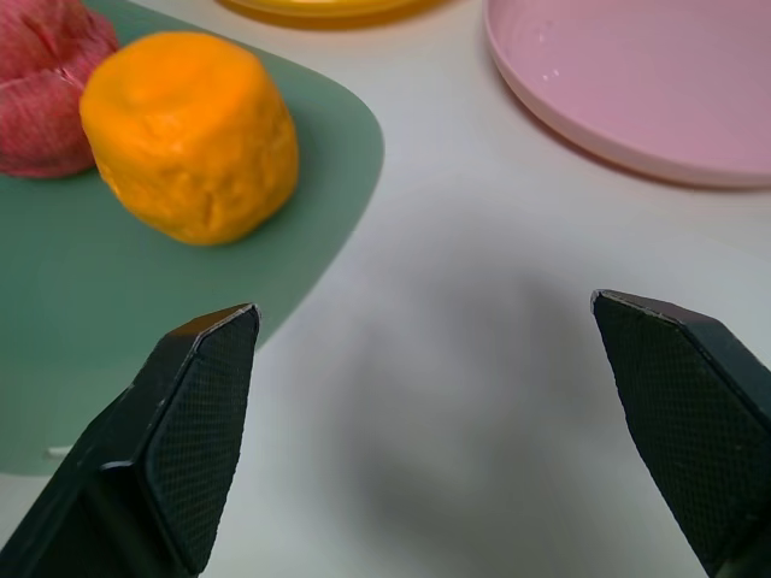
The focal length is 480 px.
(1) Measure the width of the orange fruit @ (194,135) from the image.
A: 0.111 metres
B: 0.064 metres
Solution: B
